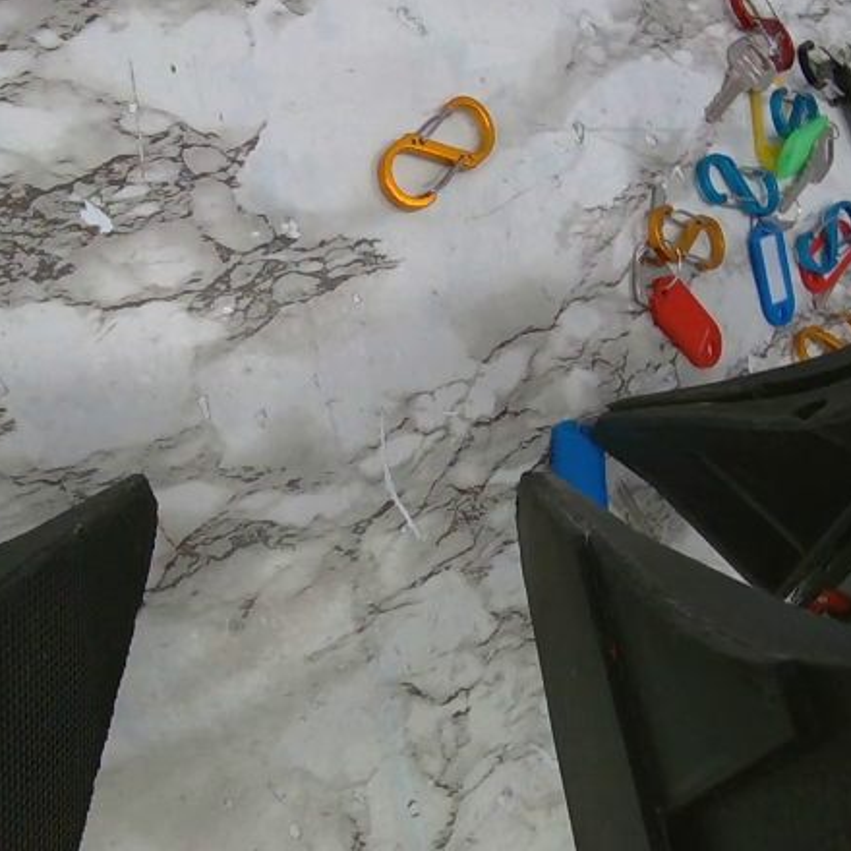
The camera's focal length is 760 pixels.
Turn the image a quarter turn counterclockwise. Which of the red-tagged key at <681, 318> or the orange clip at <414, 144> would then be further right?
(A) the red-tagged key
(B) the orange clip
A
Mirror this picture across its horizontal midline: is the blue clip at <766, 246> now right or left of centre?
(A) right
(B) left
A
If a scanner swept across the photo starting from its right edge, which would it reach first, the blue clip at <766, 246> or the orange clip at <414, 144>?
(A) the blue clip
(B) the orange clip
A
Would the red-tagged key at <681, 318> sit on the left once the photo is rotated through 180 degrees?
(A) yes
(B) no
A
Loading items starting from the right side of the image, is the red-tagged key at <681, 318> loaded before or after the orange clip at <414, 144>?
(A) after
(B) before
B
